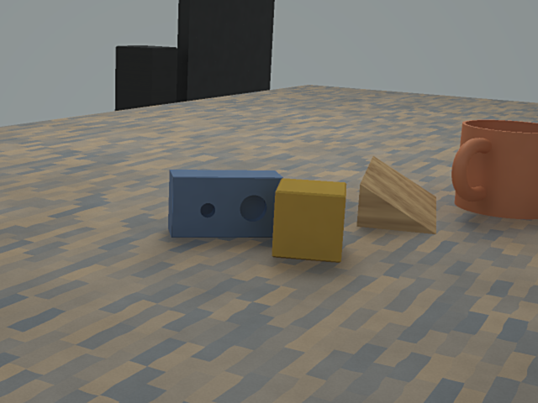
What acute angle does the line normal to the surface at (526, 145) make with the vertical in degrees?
90

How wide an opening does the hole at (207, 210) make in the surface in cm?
0.9

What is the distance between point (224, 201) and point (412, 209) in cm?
13.8

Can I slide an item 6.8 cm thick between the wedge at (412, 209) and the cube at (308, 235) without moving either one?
no

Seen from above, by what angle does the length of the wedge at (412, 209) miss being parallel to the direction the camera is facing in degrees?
10

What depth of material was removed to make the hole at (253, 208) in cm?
0.6

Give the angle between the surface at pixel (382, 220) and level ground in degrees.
90

